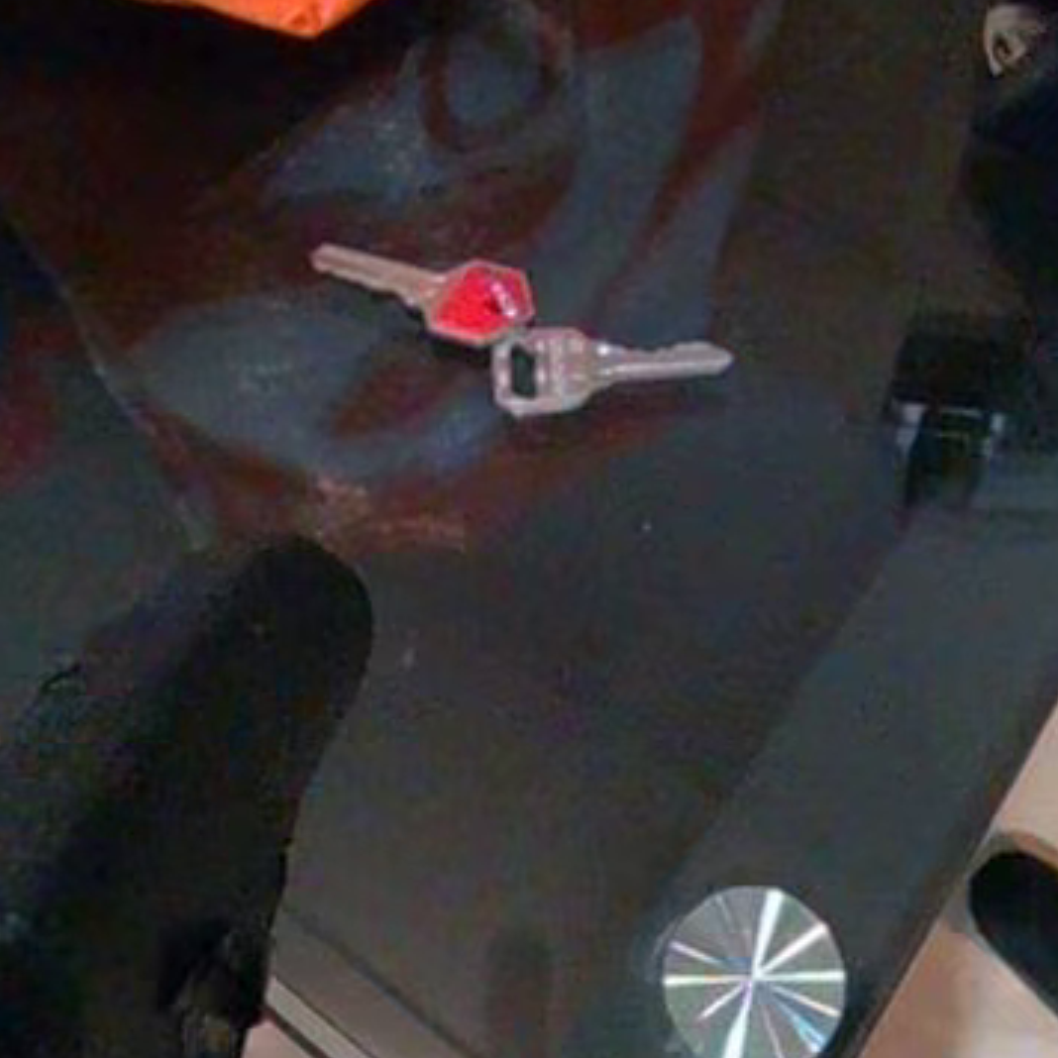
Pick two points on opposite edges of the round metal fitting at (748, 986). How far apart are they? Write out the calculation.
Actual size ≈ 3.1 cm
Edges: (657, 993), (847, 980)
Size in pixels = sqrt((847 - 657)^2 + (993 - 980)^2) = 190 px
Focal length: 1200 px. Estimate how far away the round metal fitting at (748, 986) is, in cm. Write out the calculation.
Distance from the camera = focal length * actual size / size in pixels = 1200 * 3.1 / 190 = 19.6 cm
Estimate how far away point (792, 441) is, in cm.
23.4
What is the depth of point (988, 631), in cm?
22.0
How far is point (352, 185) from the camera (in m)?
0.265
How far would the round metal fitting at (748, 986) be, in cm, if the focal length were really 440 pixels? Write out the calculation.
Distance from the camera = focal length * actual size / size in pixels = 440 * 3.1 / 190 = 7.2 cm
